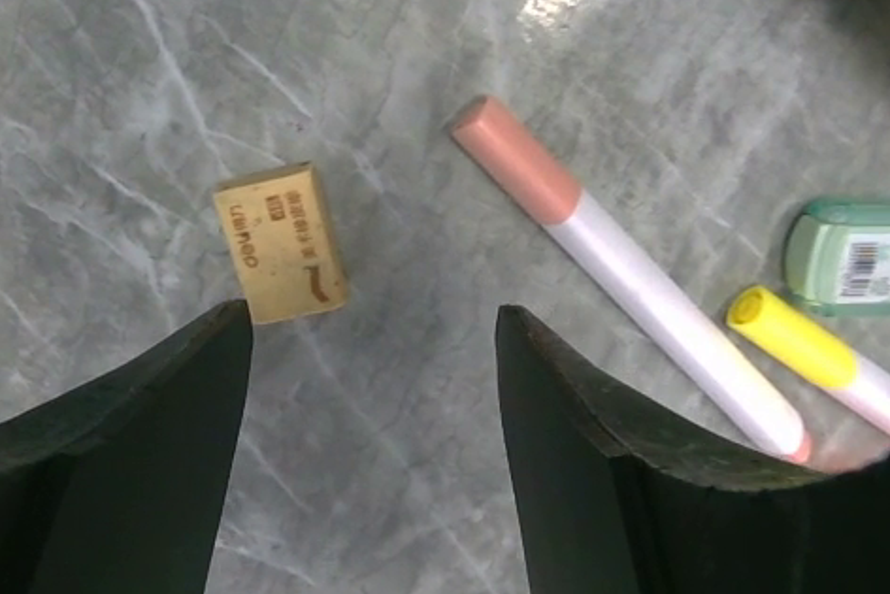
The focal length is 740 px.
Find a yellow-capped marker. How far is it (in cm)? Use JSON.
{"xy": [843, 374], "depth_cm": 18.1}
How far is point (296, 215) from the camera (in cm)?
16.1
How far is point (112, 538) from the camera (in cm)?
8.1
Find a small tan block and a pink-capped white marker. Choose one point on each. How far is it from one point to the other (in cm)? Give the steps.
Small tan block: at (280, 246), depth ≈ 16.3 cm
Pink-capped white marker: at (626, 274), depth ≈ 17.2 cm
Difference in the image plane ≈ 7.9 cm
Depth difference = 17.2 - 16.3 = 0.9 cm
Straight-line distance = √(difference in the image plane² + depth difference²) = √(7.9² + 0.9²) = 8.0 cm
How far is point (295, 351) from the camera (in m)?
0.185
